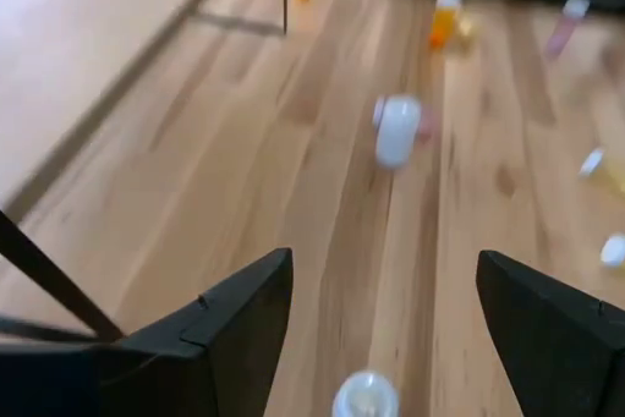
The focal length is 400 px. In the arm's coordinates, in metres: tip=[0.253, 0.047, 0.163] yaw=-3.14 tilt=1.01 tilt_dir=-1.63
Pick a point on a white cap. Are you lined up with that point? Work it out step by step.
White cap: at (365, 396)
Going straight down, the gripper lands at: (346, 403)
Offset right in the picture ≈ 0.012 m
Offset up in the picture ≈ 0.004 m
Picture right, in the arm's axes = (cos(yaw), sin(yaw)) = (cos(-3.14), sin(-3.14)) = (-1.000, -0.002)
Picture up, in the arm's axes = (-sin(yaw), cos(yaw)) = (0.002, -1.000)
Move = offset right × picture right + offset up × picture up = 0.012 × (-1.000, -0.002) + 0.004 × (0.002, -1.000) = (-0.012, -0.004) m
New position = tip + move = (0.253, 0.047) + (-0.012, -0.004) = (0.241, 0.043) m
Length of the move = √((-0.012)² + (-0.004)²) = 0.013 m
Lined up (within 0.02 m)? 0.013 < 0.02, so yes
